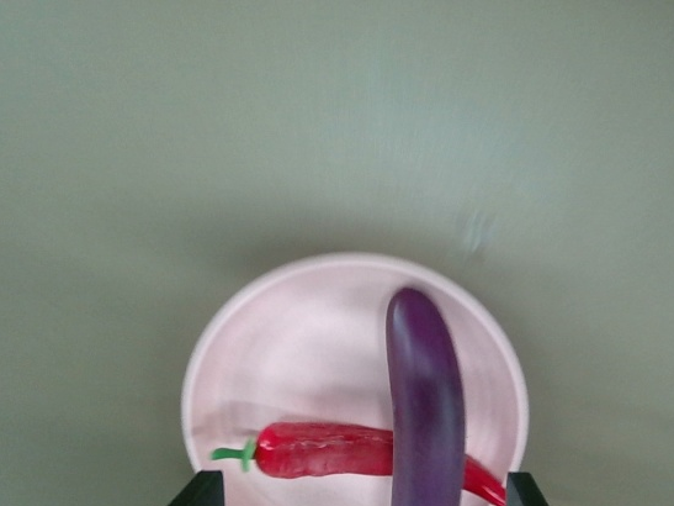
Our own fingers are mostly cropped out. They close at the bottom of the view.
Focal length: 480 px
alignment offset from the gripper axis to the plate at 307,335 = 0.043 m left, then 0.031 m up
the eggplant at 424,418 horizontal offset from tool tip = 0.025 m right
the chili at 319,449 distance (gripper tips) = 0.136 m
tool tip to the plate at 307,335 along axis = 0.125 m
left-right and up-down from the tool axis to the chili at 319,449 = 0.037 m left, then 0.039 m down
